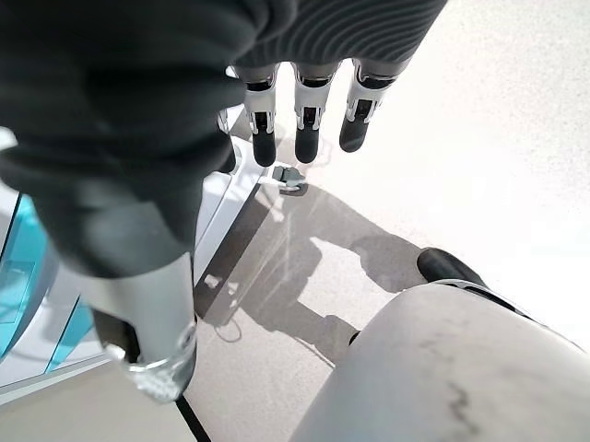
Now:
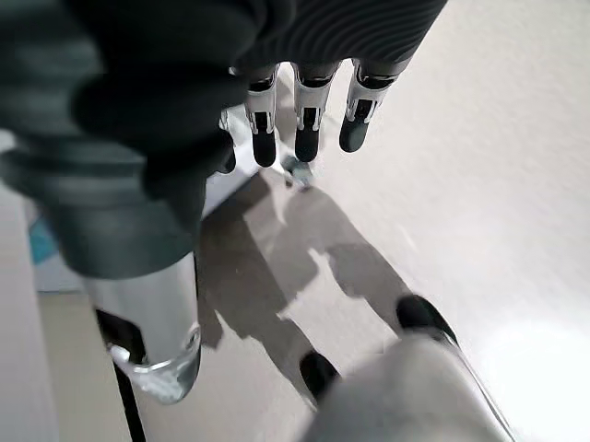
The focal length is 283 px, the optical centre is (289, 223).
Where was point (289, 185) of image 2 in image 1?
[287, 193]
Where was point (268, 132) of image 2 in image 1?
on the gripper
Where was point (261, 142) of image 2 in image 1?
on the gripper
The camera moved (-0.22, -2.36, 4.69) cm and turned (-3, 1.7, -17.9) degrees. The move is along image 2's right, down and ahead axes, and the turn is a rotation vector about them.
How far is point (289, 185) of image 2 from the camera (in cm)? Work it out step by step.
Match in image 1: (287, 193)
Lens distortion: small
With the camera's turn undone = (287, 193) rotated by (3, -1.7, 17.9) degrees = (290, 178)
Shift in y = 178 - 185 = -7 px, too small to triangulate
Depth by eye ≈ 77.9 cm
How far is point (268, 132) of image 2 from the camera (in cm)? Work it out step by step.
Match in image 1: it moves with the camera, so can't triangulate
Depth by eye ≈ 14.7 cm
